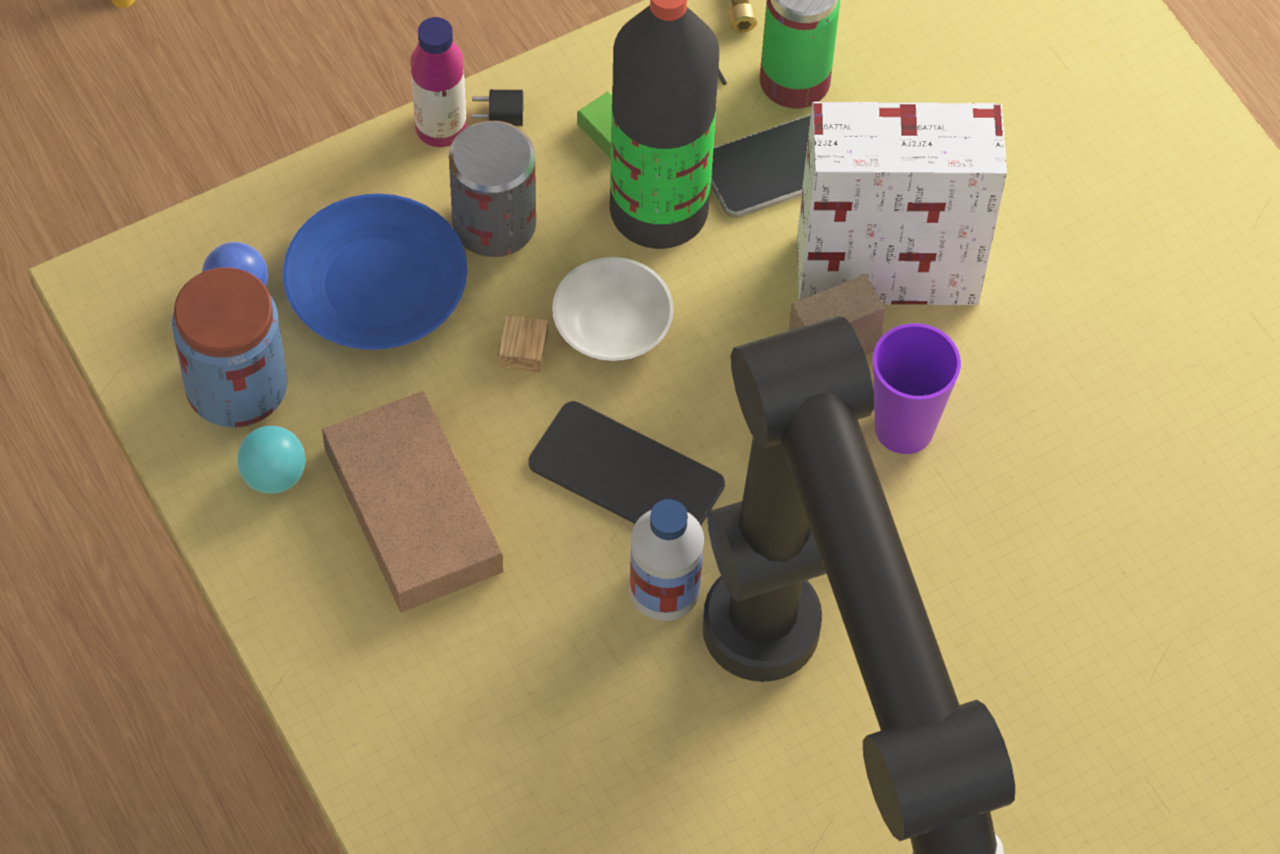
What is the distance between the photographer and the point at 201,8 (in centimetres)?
378.9

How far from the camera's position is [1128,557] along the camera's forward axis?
269.1cm

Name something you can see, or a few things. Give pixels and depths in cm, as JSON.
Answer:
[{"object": "ball", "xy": [271, 459], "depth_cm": 266.0}, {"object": "bowl", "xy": [613, 308], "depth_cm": 279.6}]

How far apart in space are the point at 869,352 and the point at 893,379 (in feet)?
0.218

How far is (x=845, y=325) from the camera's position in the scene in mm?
2251

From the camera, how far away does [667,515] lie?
2556 millimetres

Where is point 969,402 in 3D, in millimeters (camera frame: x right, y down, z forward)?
(282, -21, 2762)

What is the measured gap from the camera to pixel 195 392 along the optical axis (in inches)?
106.22

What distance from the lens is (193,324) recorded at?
263.4 centimetres

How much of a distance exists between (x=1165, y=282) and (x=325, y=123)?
123.0 cm

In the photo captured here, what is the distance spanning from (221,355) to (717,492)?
42.9cm

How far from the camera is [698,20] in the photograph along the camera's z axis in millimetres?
2626

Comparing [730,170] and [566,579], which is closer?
[566,579]

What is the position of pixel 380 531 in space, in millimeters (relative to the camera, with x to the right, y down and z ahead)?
(-213, 86, 2649)

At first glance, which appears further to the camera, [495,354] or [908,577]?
[495,354]

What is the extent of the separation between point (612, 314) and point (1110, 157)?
47.8cm

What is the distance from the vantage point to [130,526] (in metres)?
3.451

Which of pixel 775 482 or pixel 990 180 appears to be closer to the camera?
pixel 775 482
